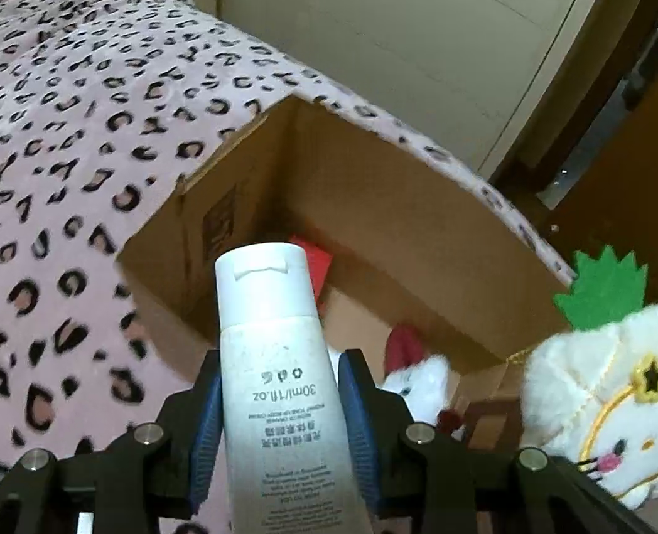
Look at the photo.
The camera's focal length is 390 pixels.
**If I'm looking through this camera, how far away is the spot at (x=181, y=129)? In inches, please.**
16.1

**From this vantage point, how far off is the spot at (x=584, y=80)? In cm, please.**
93.5

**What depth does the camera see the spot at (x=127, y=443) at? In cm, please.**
7.0

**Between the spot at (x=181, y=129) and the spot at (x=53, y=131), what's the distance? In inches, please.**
7.2

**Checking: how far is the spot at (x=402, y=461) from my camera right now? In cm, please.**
7.5

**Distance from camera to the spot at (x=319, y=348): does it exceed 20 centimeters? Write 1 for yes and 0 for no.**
0

